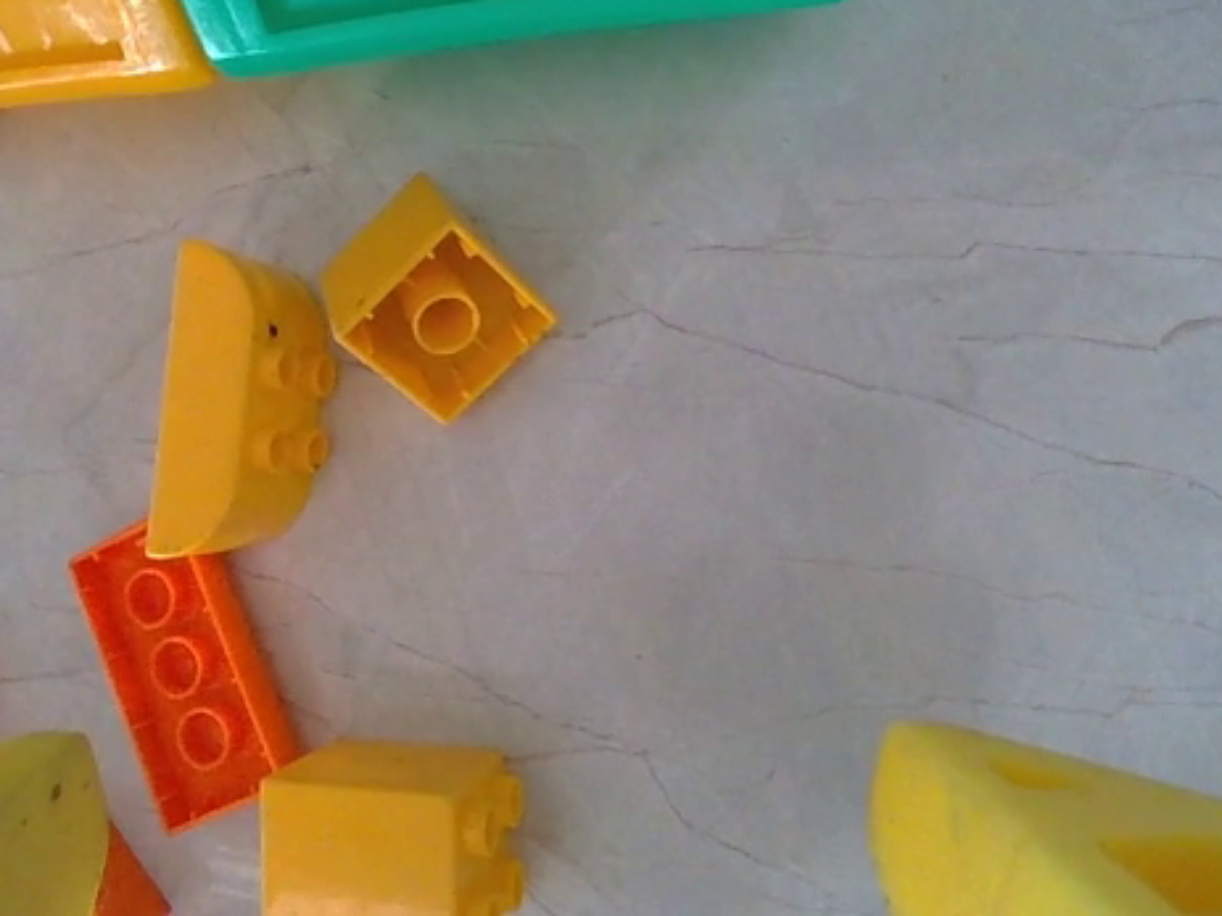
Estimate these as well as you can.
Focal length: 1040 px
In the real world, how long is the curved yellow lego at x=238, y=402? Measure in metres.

Somewhere around 0.058 m.

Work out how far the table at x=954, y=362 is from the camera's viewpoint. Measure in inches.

Depth: 7.4 in.

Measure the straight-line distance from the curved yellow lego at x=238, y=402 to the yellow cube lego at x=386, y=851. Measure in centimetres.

I get 8.6 cm.

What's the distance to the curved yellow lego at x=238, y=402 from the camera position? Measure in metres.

About 0.199 m.

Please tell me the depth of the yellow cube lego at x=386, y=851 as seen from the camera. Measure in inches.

Around 7.2 in.

